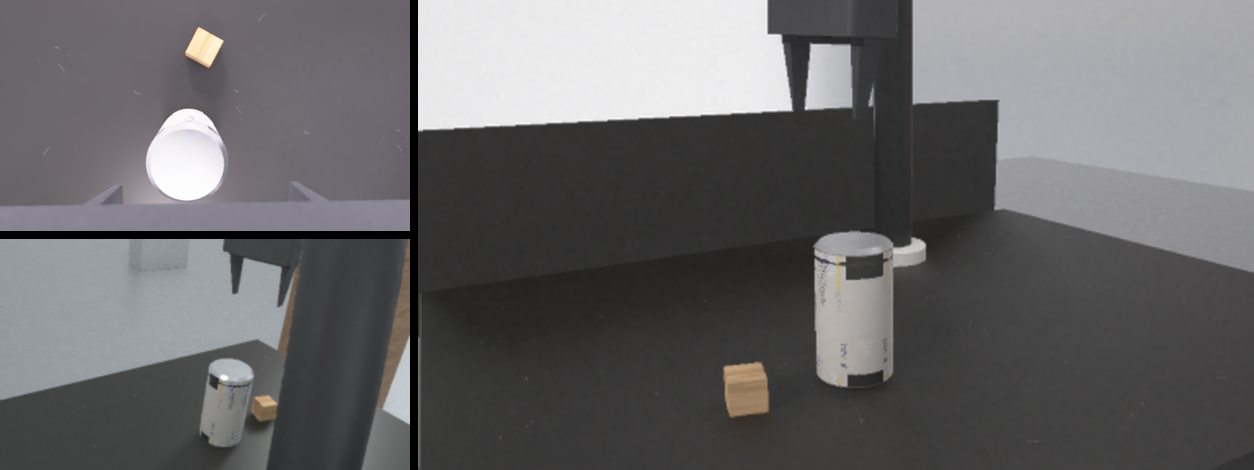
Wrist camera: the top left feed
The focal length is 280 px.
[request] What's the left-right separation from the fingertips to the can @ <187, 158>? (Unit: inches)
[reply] Left: 0.6 inches
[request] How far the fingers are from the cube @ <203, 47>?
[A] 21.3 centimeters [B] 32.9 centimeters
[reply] [A] 21.3 centimeters
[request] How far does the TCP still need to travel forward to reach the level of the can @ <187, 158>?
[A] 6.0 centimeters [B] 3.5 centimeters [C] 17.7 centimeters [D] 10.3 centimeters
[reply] [D] 10.3 centimeters
